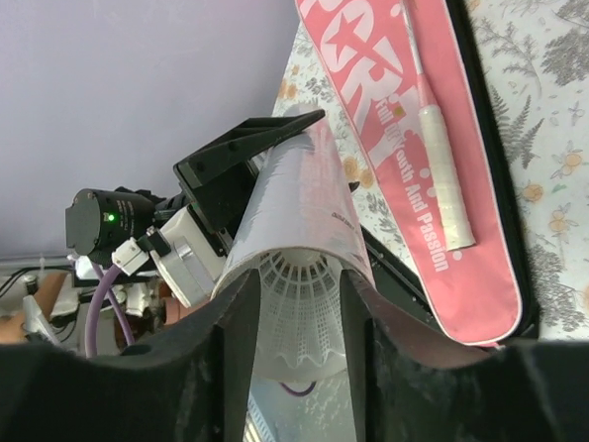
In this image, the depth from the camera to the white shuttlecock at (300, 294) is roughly 0.201 meters.
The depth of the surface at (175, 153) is 0.774 meters.
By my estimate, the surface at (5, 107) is 0.593 meters from the camera.
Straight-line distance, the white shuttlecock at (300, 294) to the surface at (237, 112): 0.655 meters.
